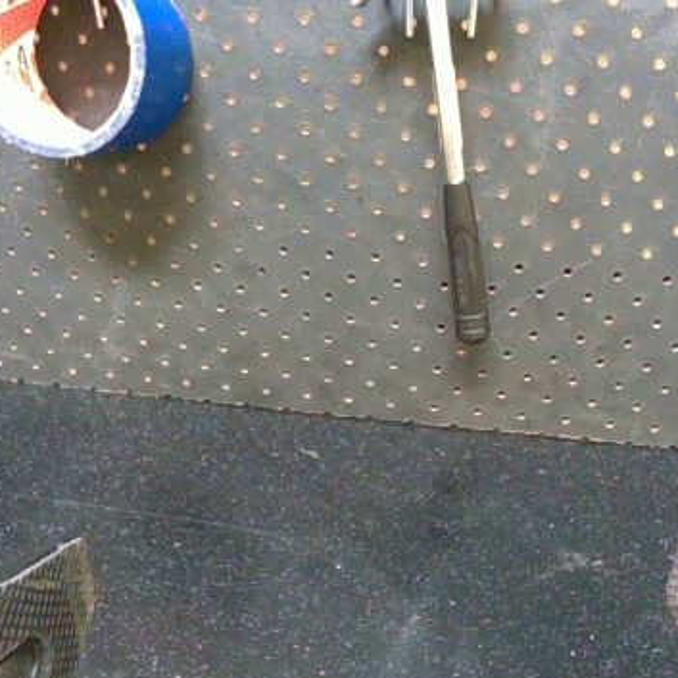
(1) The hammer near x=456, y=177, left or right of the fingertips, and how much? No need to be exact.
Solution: 31 millimetres right
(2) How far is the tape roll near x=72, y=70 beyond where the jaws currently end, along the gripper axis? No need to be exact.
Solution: approximately 273 millimetres
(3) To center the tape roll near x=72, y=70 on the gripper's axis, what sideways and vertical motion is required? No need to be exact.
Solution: 164 millimetres left; 49 millimetres up
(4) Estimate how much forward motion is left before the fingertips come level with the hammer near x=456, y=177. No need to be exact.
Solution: approximately 237 millimetres
